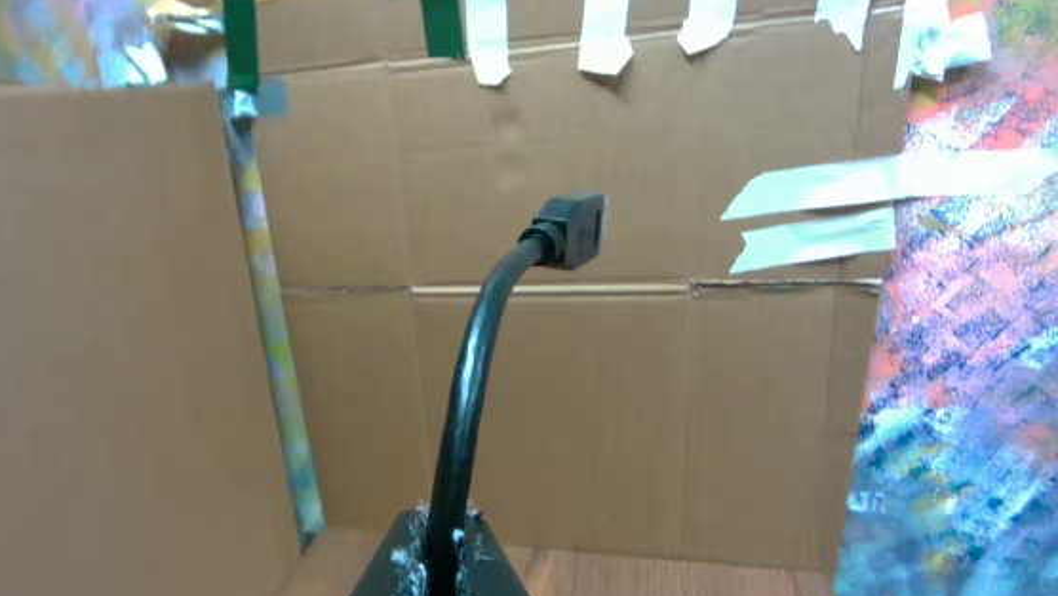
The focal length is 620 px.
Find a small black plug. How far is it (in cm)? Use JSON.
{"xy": [573, 212], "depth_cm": 14.9}
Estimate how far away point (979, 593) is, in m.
0.859
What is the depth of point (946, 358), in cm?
76.7
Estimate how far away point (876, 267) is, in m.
0.744
